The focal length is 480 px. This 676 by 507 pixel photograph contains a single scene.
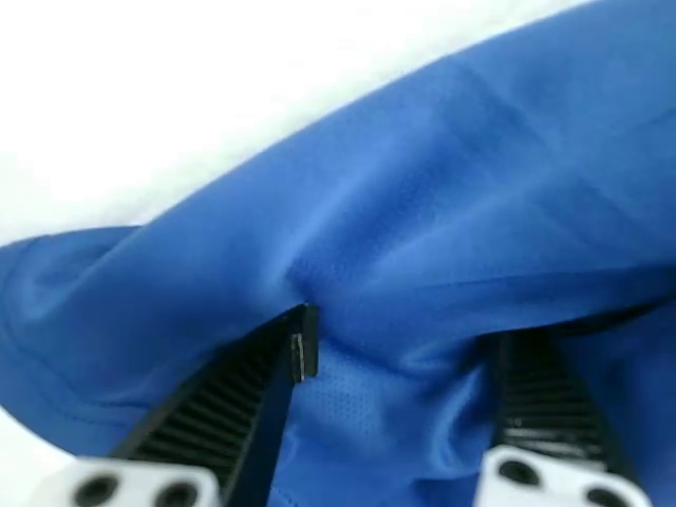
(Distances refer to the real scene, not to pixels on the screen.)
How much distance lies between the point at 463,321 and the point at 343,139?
1.88 inches

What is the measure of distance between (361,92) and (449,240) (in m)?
0.033

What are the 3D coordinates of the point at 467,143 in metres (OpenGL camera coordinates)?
(0.025, 0.019, -0.087)

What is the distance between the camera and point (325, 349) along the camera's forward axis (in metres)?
0.112

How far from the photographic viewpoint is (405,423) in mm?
117

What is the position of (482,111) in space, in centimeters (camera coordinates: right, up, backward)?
(2.7, 2.4, -8.4)

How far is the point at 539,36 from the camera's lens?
78 millimetres

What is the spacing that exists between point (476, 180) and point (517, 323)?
1.38 inches

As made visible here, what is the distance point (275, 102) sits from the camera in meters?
0.092

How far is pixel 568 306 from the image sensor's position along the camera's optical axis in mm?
104

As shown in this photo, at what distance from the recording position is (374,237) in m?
0.096

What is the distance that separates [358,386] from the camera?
0.372ft

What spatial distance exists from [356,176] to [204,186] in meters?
0.030

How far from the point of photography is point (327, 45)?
0.086 meters

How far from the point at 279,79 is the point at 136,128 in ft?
0.097

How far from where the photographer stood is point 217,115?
93 millimetres

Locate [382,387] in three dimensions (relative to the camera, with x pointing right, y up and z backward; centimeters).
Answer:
(1.3, -3.3, -11.4)
